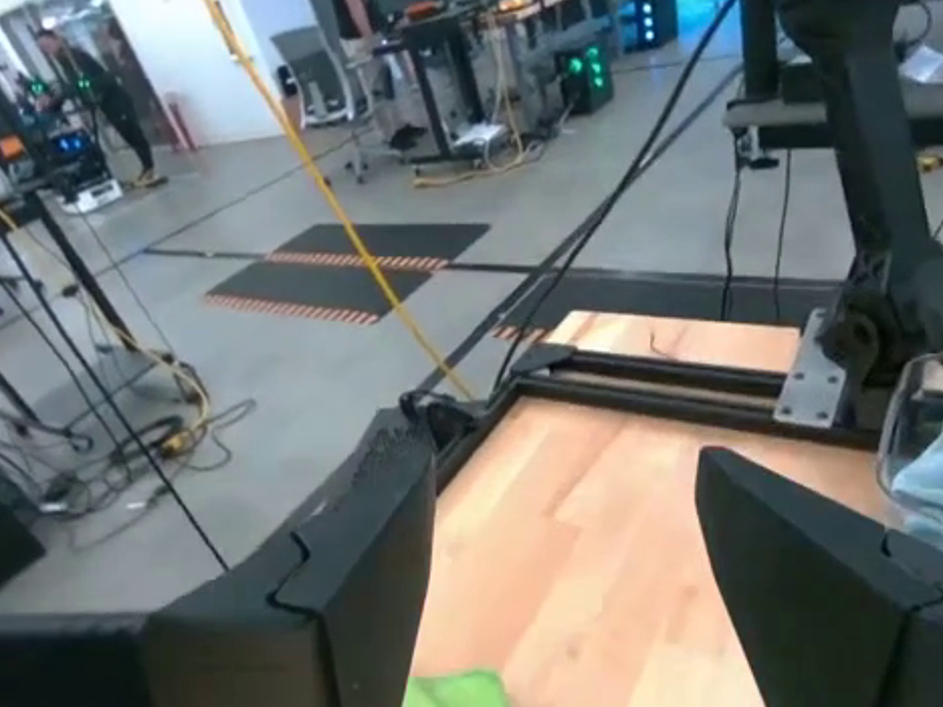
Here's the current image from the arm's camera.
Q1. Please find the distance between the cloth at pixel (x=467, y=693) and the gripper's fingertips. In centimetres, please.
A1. 40.6 cm.

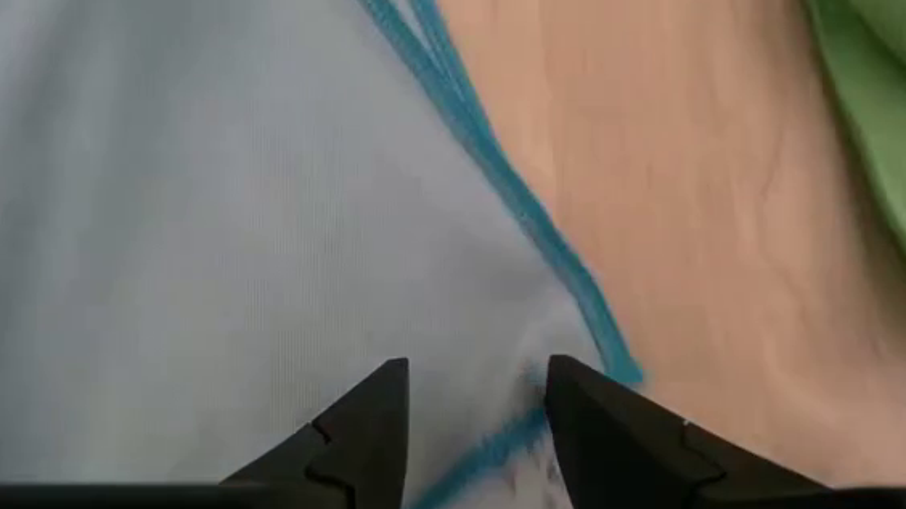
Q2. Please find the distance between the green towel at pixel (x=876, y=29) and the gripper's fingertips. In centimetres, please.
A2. 14.2 cm.

